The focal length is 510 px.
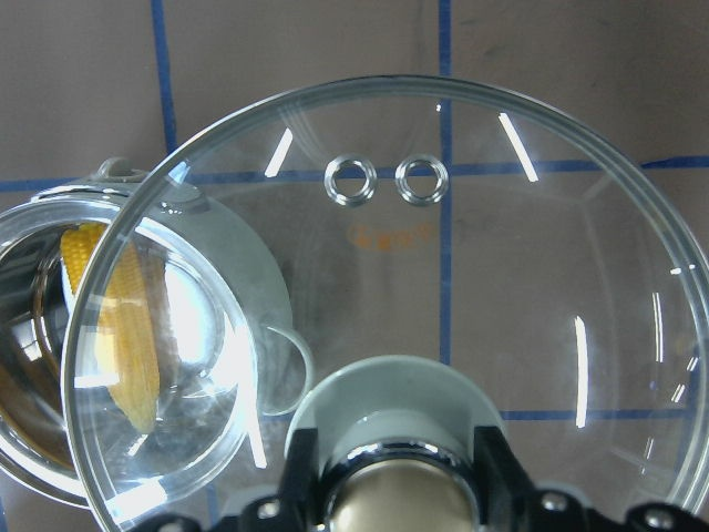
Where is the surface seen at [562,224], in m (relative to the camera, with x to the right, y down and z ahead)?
(0.149, -0.028, 0.379)

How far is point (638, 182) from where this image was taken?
0.169 metres

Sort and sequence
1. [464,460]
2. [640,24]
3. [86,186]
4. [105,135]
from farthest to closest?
[105,135]
[640,24]
[86,186]
[464,460]

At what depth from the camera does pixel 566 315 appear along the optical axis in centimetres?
41.8

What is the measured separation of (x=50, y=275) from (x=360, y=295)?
264mm

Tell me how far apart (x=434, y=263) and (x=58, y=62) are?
37.4 cm

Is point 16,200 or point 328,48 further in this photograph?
point 16,200

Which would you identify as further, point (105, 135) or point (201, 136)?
point (105, 135)

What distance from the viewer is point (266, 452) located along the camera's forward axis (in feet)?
0.863

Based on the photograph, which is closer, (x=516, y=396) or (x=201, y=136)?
(x=201, y=136)

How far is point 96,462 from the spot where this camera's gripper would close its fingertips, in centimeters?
11.9

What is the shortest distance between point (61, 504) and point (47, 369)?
0.203 meters

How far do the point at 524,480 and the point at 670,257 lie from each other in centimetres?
10.4

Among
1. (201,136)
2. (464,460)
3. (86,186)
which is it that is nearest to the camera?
(464,460)

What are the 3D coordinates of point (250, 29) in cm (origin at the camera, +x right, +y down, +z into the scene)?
(-9.3, -19.7, 43.2)

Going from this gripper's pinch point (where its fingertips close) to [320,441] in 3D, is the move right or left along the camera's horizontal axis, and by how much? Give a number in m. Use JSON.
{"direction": "left", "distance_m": 0.023}

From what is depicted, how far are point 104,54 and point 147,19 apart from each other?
0.163 ft

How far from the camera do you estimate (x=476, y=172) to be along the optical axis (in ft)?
1.239

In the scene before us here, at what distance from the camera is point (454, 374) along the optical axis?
15.4cm

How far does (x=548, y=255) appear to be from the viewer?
0.403m

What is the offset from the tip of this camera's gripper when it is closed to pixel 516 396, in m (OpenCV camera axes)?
(0.129, 0.060, 0.301)

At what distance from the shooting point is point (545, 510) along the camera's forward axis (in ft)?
0.352

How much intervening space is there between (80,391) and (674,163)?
18.39 inches

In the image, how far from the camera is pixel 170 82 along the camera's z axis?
44.5 centimetres

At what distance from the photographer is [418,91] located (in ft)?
0.558

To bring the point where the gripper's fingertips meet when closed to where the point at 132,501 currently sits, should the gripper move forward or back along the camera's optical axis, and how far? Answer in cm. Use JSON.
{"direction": "forward", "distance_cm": 4.3}

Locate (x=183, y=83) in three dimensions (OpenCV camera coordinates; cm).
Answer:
(-15.5, -15.6, 44.5)
